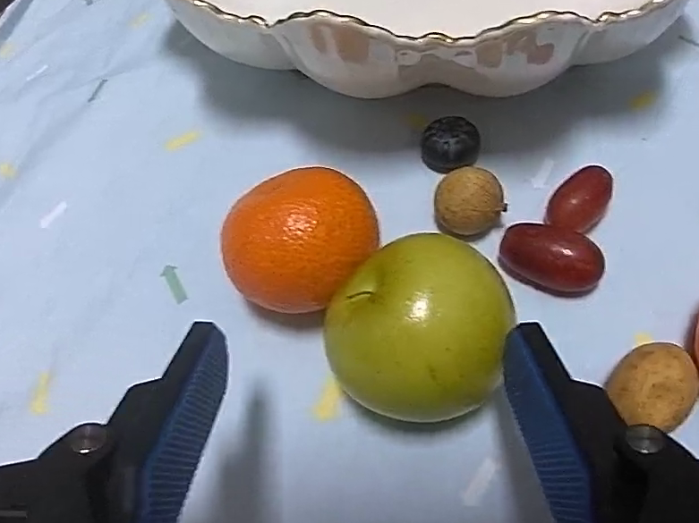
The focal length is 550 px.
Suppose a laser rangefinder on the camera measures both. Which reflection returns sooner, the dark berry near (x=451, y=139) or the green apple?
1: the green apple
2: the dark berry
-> 1
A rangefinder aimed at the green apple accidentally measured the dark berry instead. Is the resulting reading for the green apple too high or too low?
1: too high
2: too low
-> 1
